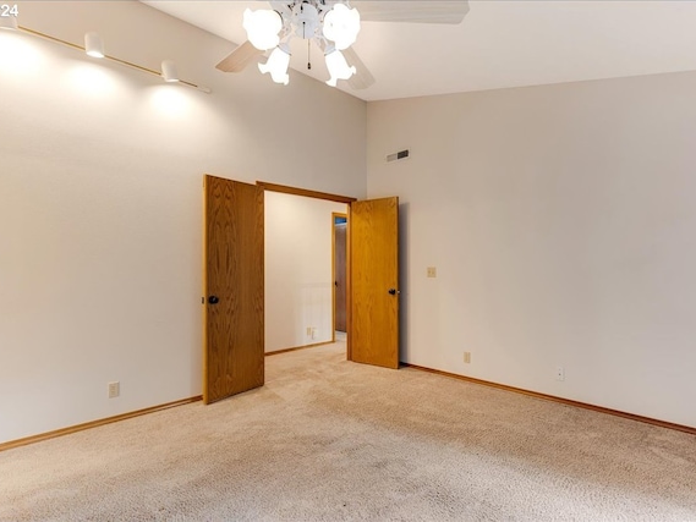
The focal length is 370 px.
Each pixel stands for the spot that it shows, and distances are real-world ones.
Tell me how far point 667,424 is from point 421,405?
1.85 metres

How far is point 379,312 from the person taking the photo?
14.9 feet

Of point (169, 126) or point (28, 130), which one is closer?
point (28, 130)

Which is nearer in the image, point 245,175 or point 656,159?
point 656,159

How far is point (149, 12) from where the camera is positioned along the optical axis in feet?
10.0

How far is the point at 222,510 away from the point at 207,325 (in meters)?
1.68

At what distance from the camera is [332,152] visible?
450 centimetres

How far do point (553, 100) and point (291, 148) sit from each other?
2596mm

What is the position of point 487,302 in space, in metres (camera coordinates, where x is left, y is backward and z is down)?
(-1.43, -3.79, 0.43)

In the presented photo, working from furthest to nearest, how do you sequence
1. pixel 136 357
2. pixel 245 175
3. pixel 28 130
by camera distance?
pixel 245 175
pixel 136 357
pixel 28 130

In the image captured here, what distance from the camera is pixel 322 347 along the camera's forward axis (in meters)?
5.60

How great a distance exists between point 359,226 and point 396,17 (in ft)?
9.30

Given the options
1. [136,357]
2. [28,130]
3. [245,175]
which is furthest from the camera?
[245,175]

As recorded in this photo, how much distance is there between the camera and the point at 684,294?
107 inches

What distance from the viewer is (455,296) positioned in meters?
4.03

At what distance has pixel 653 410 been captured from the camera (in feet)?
9.42

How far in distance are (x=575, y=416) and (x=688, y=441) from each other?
0.68 meters

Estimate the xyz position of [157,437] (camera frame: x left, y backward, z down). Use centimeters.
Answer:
(135, -265, 124)

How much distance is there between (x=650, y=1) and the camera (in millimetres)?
2118

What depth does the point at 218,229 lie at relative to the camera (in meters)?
3.36

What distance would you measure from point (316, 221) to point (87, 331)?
3.56 m

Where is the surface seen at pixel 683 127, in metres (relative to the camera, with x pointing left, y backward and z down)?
(-2.50, -2.74, -1.00)
